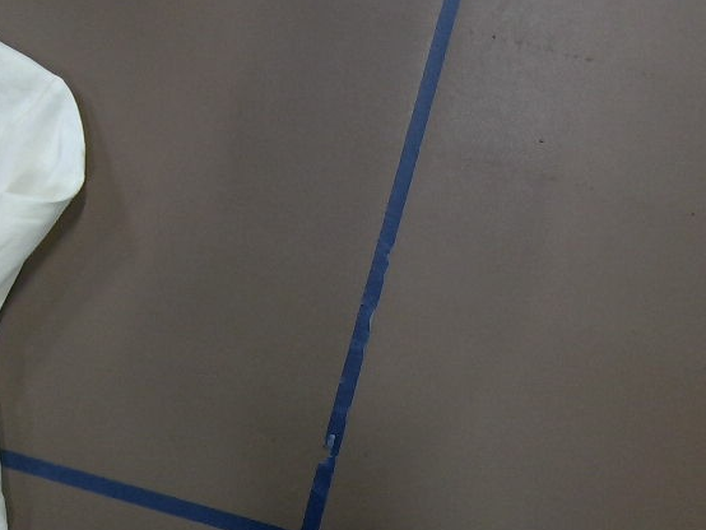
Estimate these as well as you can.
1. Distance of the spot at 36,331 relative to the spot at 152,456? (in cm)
Estimated: 10.4 cm.
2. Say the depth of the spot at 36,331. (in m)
Depth: 0.361 m.
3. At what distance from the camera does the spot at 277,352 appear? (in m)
Roughly 0.354 m from the viewpoint.
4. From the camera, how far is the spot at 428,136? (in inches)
Estimated at 14.2 in.
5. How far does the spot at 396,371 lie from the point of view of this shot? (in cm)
Approximately 35.0 cm.
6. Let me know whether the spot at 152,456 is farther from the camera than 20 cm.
yep
